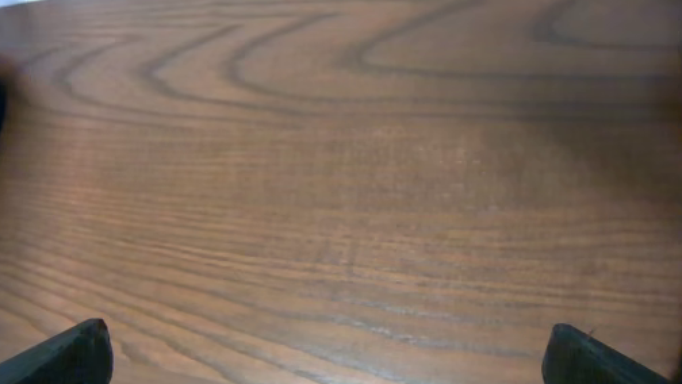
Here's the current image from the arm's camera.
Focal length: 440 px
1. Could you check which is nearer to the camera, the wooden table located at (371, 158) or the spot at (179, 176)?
wooden table located at (371, 158)
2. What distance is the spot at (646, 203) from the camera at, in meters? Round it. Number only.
0.25
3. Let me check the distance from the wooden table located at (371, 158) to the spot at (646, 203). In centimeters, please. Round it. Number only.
16
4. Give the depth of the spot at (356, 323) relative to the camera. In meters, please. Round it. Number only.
0.28
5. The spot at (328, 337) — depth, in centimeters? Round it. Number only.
29
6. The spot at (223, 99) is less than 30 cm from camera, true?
no
